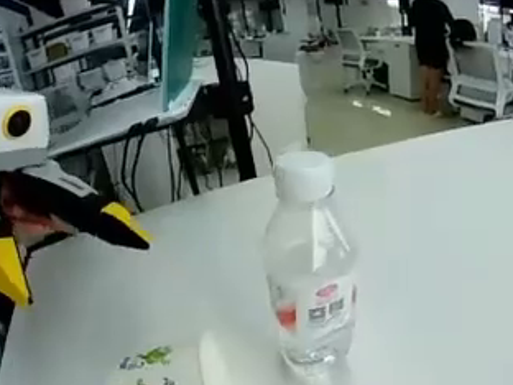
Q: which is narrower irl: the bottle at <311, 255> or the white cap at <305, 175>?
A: white cap
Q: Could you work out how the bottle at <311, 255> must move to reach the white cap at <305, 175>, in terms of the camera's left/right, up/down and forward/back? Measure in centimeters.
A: left by 0.6; up by 4.1; back by 1.7
